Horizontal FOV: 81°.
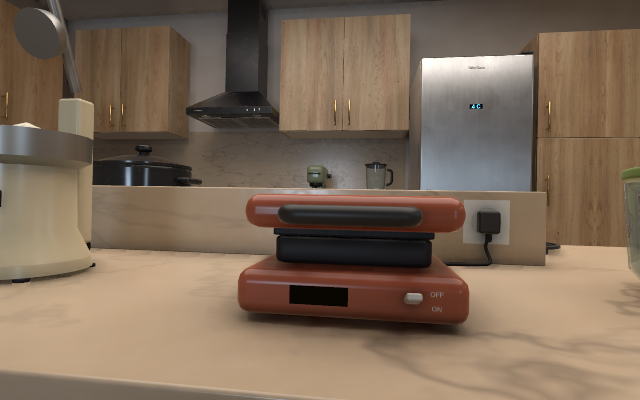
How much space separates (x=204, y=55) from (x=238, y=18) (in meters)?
0.466

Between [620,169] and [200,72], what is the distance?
2.923m

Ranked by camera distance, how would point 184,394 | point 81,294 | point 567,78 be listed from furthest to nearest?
point 567,78 > point 81,294 > point 184,394

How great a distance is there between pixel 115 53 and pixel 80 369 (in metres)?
3.112

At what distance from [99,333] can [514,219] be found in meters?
0.635

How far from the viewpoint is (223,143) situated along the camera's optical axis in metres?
2.985

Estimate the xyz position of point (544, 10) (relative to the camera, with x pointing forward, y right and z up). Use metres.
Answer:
(2.661, 1.601, 1.351)

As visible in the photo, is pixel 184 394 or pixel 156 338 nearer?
pixel 184 394

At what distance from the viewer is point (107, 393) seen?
21.6cm

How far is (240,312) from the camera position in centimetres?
35.0

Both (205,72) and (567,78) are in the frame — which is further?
(205,72)

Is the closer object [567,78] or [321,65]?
[567,78]

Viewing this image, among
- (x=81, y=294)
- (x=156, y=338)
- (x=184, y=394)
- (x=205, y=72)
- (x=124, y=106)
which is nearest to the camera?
(x=184, y=394)

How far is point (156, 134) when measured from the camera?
9.285ft

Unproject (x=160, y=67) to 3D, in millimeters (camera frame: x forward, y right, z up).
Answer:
(2710, -1158, 962)

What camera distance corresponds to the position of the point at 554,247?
31.96 inches

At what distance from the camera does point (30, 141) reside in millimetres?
461

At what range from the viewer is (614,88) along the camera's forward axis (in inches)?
81.29

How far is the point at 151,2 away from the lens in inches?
112.93

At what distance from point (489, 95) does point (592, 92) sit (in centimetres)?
58.3

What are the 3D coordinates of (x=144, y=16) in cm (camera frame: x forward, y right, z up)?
(308.9, -145.2, 151.8)

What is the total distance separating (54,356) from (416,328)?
0.266m

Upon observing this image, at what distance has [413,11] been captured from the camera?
2788 millimetres
